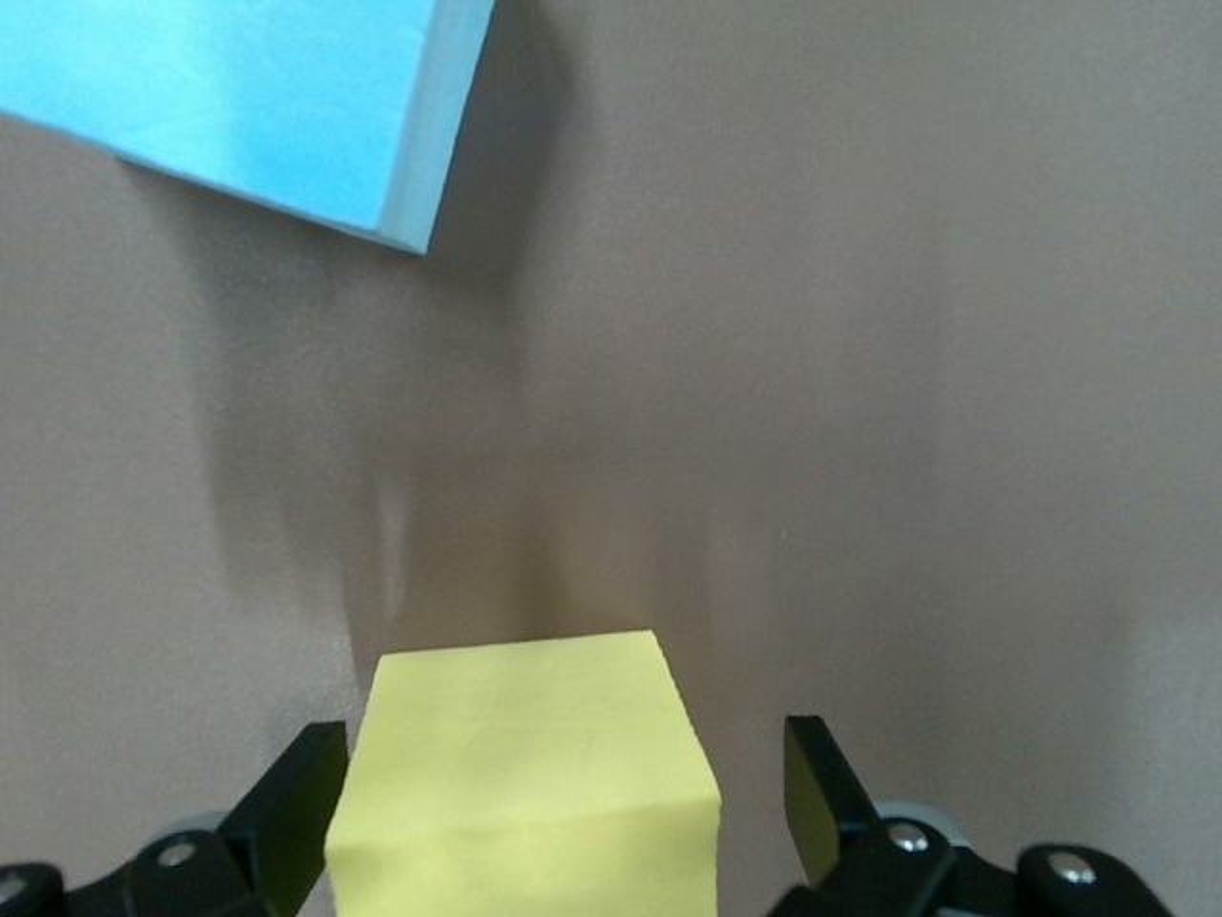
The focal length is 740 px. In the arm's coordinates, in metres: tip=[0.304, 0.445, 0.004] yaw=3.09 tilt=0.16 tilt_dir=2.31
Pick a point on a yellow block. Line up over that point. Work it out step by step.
Yellow block: pixel (518, 772)
Where the gripper would land: (564, 708)
Gap right in the image: about -0.010 m
Gap up in the image: about 0.020 m (measured in the arm's xy plane; from this camera angle, the point appears below the landing spot)
Image right, in the arm's axes = (cos(yaw), sin(yaw)) = (cos(3.09), sin(3.09)) = (-0.999, 0.052)
Image up, in the arm's axes = (-sin(yaw), cos(yaw)) = (-0.052, -0.999)
Move = gap right * image right + gap up * image up = -0.010 * (-0.999, 0.052) + 0.020 * (-0.052, -0.999) = (0.009, -0.021) m
Target = tip + move = (0.304, 0.445) + (0.009, -0.021) = (0.313, 0.424) m
Distance to move = sqrt(0.009^2 + (-0.021)^2) = 0.023 m
Lined up to begin with (within 0.02 m)? 0.023 >= 0.02, so no
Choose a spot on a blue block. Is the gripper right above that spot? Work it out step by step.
Blue block: pixel (270, 98)
Where the gripper would land: (564, 708)
Gap right in the image: about -0.035 m
Gap up in the image: about 0.117 m
Image right, in the arm's axes = (cos(yaw), sin(yaw)) = (cos(3.09), sin(3.09)) = (-0.999, 0.052)
Image up, in the arm's axes = (-sin(yaw), cos(yaw)) = (-0.052, -0.999)
Move = gap right * image right + gap up * image up = -0.035 * (-0.999, 0.052) + 0.117 * (-0.052, -0.999) = (0.029, -0.119) m
Target = tip + move = (0.304, 0.445) + (0.029, -0.119) = (0.333, 0.326) m
Distance to move = sqrt(0.029^2 + (-0.119)^2) = 0.122 m
Lined up (within 0.02 m)? 0.122 >= 0.02, so no
